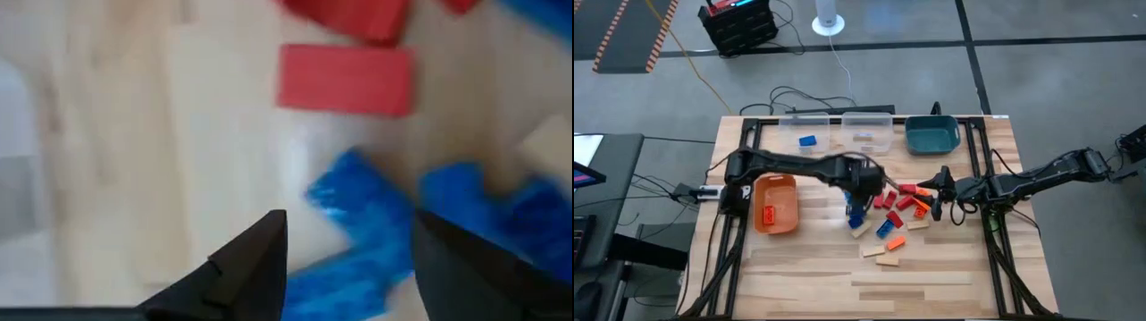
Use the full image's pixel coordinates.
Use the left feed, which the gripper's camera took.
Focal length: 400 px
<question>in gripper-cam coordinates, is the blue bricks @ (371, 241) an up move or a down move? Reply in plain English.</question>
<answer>Shift down.</answer>
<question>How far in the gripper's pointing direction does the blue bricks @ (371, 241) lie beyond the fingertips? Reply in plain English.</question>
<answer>Still 72 mm.</answer>
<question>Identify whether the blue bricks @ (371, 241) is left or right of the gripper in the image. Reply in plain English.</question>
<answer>From what I can see, right.</answer>
